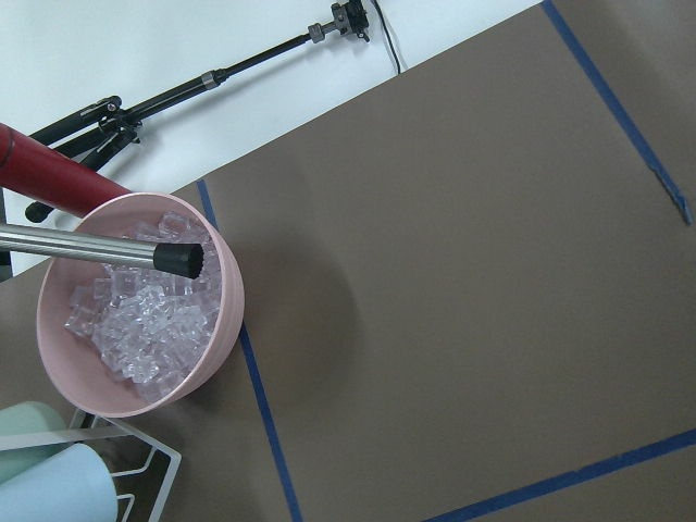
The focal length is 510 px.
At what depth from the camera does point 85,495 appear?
38.9cm

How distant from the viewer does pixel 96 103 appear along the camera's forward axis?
2.062 feet

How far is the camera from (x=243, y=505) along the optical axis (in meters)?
0.453

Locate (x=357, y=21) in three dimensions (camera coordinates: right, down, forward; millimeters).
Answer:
(10, -267, 556)

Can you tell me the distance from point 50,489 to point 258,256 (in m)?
0.257

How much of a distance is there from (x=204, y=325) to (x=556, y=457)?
31.3cm

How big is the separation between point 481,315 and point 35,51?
0.715 meters

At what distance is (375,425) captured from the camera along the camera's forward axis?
434 millimetres

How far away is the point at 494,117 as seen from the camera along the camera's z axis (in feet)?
1.532

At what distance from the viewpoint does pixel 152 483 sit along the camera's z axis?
480 mm

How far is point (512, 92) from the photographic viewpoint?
1.533 ft

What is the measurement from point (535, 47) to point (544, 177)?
5.15 inches

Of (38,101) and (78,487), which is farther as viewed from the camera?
(38,101)

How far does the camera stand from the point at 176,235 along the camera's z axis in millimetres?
464

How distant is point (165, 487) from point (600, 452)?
38.1 centimetres

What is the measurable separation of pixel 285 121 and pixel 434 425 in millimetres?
355

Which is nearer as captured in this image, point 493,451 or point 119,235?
point 493,451

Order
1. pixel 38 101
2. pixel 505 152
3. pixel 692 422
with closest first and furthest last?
pixel 692 422 → pixel 505 152 → pixel 38 101

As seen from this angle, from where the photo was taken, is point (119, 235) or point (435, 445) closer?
point (435, 445)

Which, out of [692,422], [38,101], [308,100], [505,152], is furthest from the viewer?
[38,101]

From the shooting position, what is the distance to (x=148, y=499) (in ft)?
1.567

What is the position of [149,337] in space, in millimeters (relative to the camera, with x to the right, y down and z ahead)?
(-182, 68, 464)

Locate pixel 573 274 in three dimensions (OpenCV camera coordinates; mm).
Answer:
(185, 9, 415)
